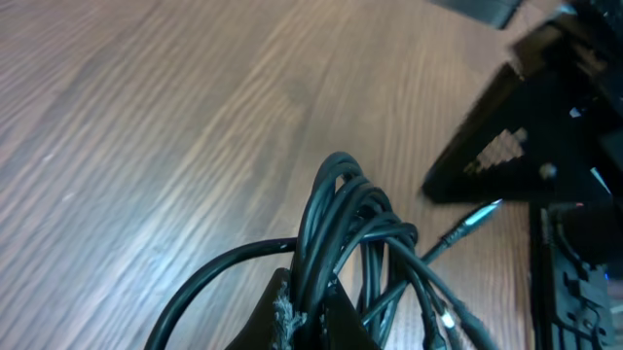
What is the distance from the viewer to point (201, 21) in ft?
1.118

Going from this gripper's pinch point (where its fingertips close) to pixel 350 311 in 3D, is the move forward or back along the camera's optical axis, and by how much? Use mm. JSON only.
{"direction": "back", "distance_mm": 27}

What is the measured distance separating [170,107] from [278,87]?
0.110m

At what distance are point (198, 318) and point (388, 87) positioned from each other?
0.323m

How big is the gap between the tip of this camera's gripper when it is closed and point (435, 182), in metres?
0.111

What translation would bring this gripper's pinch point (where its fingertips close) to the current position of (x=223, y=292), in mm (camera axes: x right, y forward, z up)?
(-65, 139, -53)

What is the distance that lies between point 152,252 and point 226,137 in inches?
4.55

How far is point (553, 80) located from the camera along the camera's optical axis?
0.122 m

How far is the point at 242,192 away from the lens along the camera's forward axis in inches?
10.75

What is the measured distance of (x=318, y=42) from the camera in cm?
38.8

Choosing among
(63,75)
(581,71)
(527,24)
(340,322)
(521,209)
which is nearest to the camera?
(340,322)

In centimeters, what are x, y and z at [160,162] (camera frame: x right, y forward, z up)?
(-12.6, 26.0, 1.1)

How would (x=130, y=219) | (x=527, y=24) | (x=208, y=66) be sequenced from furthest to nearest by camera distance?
(x=527, y=24) > (x=208, y=66) > (x=130, y=219)

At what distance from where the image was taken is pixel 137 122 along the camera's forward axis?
26.9cm

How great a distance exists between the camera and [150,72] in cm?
29.4

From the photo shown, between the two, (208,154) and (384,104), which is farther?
(384,104)

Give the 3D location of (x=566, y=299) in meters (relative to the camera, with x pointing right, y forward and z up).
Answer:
(0.243, 0.301, -0.120)

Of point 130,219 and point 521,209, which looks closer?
point 130,219

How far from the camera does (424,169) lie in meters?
0.354

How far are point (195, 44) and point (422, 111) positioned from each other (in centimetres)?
27.5

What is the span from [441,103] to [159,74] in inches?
13.21

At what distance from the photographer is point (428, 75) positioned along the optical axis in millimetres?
432

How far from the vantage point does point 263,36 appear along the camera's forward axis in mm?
361

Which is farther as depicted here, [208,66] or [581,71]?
[208,66]

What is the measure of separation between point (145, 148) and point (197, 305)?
134mm

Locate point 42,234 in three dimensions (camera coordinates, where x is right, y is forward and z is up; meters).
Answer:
(-0.184, 0.213, -0.040)

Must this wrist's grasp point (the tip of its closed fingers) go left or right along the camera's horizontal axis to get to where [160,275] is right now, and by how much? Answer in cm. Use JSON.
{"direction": "left", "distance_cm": 10.8}
